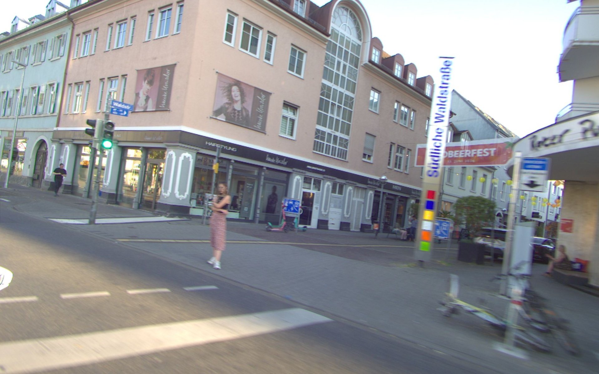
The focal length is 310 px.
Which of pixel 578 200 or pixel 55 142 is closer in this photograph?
pixel 578 200

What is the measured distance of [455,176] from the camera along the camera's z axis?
29774 millimetres

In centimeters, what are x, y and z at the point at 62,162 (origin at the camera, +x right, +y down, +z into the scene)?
(-1507, -201, 1944)

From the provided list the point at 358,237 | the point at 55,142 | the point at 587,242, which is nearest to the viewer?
the point at 587,242

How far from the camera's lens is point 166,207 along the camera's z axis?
13.6 m

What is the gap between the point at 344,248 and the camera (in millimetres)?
11470

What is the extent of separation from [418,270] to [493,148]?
1198 centimetres

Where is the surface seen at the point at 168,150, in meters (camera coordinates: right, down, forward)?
(-5.95, -1.96, 13.87)

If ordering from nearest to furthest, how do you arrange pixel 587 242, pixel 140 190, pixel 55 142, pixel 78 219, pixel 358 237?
pixel 78 219 < pixel 587 242 < pixel 140 190 < pixel 358 237 < pixel 55 142

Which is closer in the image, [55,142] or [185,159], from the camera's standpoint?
[185,159]

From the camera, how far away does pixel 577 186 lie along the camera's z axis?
37.9 feet

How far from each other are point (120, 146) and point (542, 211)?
180ft

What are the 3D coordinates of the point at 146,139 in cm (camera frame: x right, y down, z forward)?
(-741, -260, 1477)

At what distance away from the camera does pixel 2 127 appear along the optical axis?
2512cm

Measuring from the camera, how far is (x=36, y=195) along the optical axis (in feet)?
56.1

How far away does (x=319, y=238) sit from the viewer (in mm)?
14303

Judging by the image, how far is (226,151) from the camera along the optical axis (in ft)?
48.9

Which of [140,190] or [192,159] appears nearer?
[192,159]

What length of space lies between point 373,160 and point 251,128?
9.98 metres

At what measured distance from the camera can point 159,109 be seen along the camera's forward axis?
1452 cm

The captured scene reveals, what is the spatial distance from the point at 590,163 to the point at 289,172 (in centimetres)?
1251

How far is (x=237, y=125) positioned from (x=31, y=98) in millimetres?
18882

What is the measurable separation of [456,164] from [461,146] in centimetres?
108
